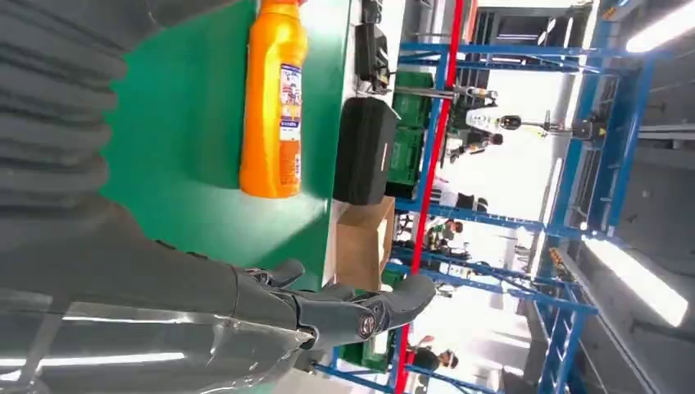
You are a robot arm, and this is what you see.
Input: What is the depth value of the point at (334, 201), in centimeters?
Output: approx. 87.9 cm
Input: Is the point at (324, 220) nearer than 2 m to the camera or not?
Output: yes
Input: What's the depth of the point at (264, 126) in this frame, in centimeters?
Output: approx. 44.3 cm
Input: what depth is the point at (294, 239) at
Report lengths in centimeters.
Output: approx. 68.8 cm
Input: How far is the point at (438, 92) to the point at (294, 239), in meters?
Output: approx. 1.635 m
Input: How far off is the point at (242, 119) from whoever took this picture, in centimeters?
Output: approx. 45.8 cm
